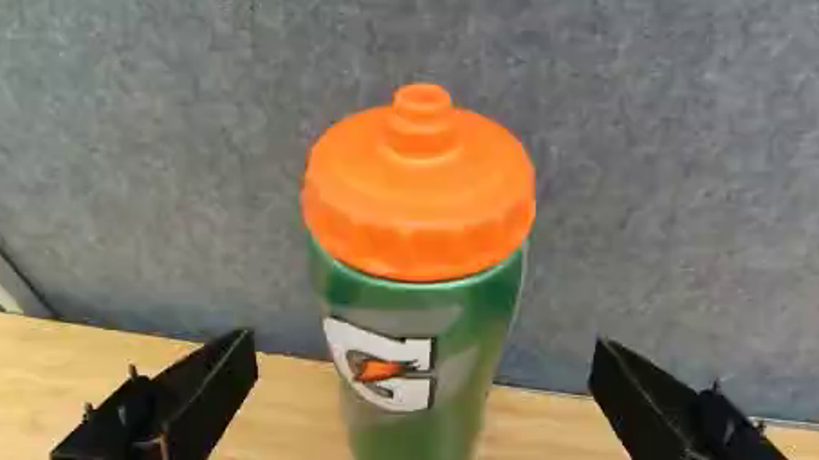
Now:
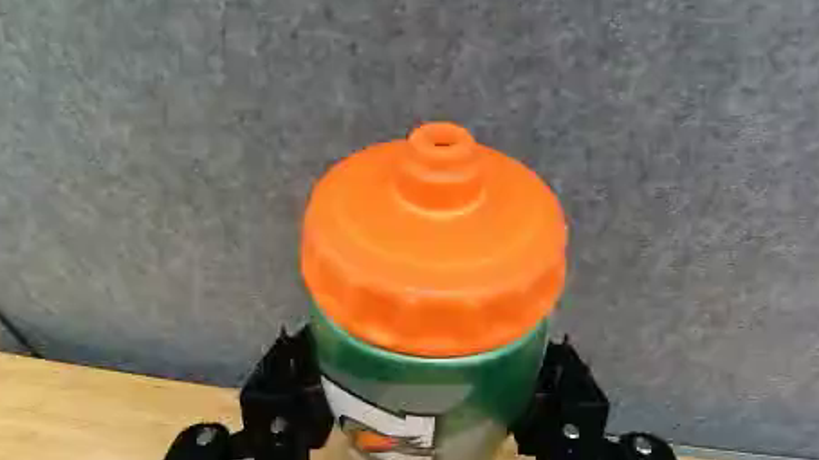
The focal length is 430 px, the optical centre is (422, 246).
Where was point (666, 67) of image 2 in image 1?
[651, 40]
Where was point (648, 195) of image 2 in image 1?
[636, 160]
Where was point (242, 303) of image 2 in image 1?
[260, 268]
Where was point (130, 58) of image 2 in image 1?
[166, 33]
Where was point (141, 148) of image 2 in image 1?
[172, 118]
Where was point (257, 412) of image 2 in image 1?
moved
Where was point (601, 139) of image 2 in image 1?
[593, 107]
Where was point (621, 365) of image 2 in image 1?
[613, 326]
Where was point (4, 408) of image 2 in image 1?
[37, 367]
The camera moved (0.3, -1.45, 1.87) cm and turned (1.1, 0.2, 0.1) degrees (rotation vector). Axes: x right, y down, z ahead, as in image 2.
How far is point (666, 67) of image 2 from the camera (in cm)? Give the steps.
Same point in image 1: (651, 40)
Lens distortion: small
Without the rotation = (651, 40) rotated by (-1.1, -0.2, -0.1) degrees = (647, 50)
Parallax in x = 647 - 666 = -19 px
Pixels from centre = 647 - 422 = 225 px
Depth = (focal length · move right - pixels from centre · move ahead) / parallax = (430 · 0.3 - 225 · 1.87) / (-19) = (129 - 420.75) / (-19) = -291.75 / (-19) = 15.4 cm
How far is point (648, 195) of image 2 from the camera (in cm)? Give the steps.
Same point in image 1: (636, 160)
Lens distortion: small
Without the rotation = (636, 160) rotated by (-1.1, -0.2, -0.1) degrees = (633, 168)
Parallax in y = 168 - 195 = -27 px
Pixels from centre = 168 - 246 = -78 px
Depth = (focal length · move down - pixels from centre · move ahead) / parallax = (430 · (-1.45) - (-78) · 1.87) / (-27) = (-623.5 - (-145.86)) / (-27) = -477.64 / (-27) = 17.7 cm
